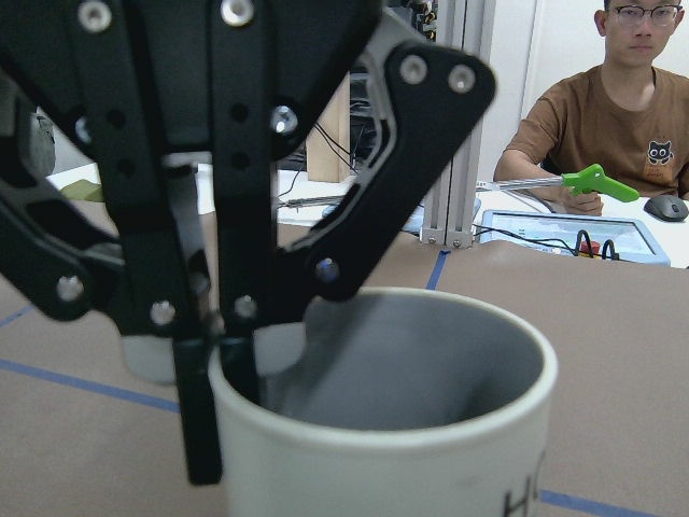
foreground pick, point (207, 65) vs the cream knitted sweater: No cream knitted sweater in this image
lens-to-operator distance: 131.4 cm
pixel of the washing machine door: No washing machine door in view
larger camera distance point (468, 194) or point (306, 266): Point (468, 194)
point (421, 418) depth: 16.6 cm
